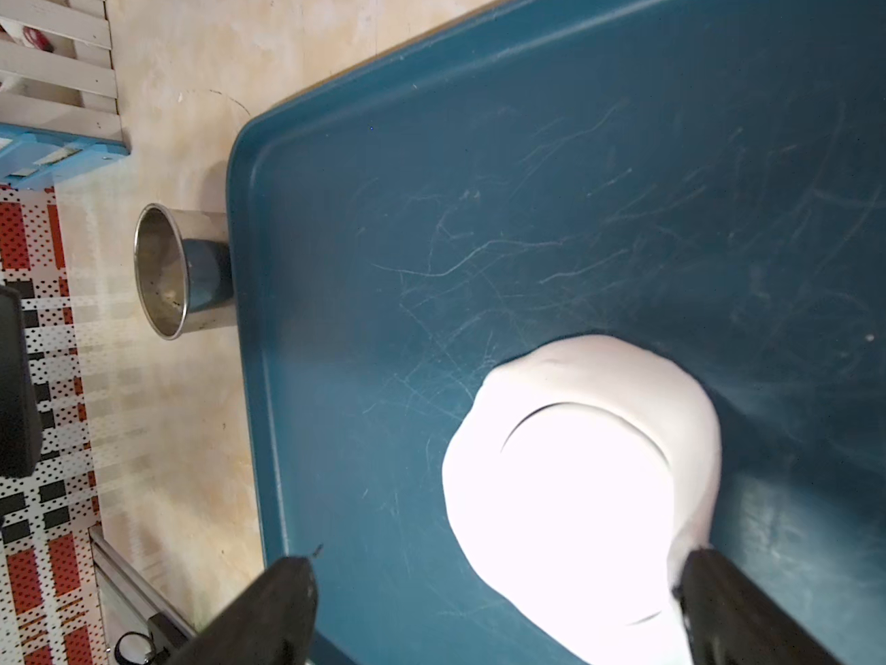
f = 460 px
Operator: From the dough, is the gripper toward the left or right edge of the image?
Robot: left
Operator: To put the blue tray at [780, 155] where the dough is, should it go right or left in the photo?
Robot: left
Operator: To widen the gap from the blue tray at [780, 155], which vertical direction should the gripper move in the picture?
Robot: down
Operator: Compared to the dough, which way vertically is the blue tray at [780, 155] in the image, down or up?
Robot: up
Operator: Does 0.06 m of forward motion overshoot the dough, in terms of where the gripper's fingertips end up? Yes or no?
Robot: Yes
